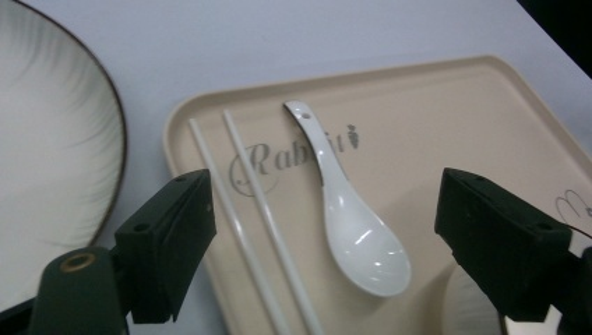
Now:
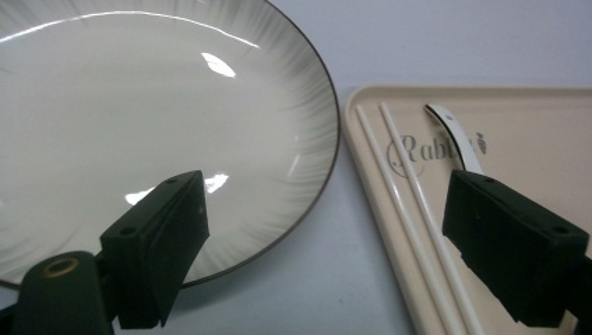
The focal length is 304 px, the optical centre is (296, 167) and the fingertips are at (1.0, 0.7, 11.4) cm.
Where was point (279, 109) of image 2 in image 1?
[70, 144]
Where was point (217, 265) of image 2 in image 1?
out of view
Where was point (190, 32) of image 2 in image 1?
out of view
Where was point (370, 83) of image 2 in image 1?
[207, 90]
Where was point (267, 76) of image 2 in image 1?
[53, 103]
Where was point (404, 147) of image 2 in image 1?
[250, 160]
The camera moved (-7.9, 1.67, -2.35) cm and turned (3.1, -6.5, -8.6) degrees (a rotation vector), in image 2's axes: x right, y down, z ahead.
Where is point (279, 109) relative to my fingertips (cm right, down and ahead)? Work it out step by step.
Same point in image 1: (70, 144)
Lens distortion: small
Without the rotation = (70, 144) rotated by (-3.1, 6.5, 8.6) degrees = (125, 133)
Disparity in x = 125 − 279 = -154 px
Pixels from centre = 125 − 296 = -171 px
Depth = (focal length × move right − pixels from centre × move ahead) / disparity = (304 × (-7.9) − (-171) × (-2.35)) / (-154) = (-2401.6 − 401.85) / (-154) = -2803.45 / (-154) = 18.2 cm
Right of the camera = (x − centre x) × depth / focal length = (279 − 296) × 18.2 / 304 = -1.0 cm
Down from the camera = (y − centre y) × depth / focal length = (109 − 167) × 18.2 / 304 = -3.5 cm
From the fingertips = (right, down, depth) − fingertips = (-1.0, -3.5, 18.2) − (1.0, 0.7, 11.4) = (-2.0, -4.2, 6.8) cm
Between the fingers? no
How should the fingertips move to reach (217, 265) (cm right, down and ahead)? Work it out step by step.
Same point in image 1: out of view, so can't triangulate
Depth ≈ 12.9 cm
Right of the camera = (x − centre x) × depth / focal length = (217 − 296) × 12.9 / 304 = -3.4 cm
Down from the camera = (y − centre y) × depth / focal length = (265 − 167) × 12.9 / 304 = 4.2 cm
From the fingertips = (right, down, depth) − fingertips = (-3.4, 4.2, 12.9) − (1.0, 0.7, 11.4) = (-4.4, 3.5, 1.5) cm
Between the fingers? no
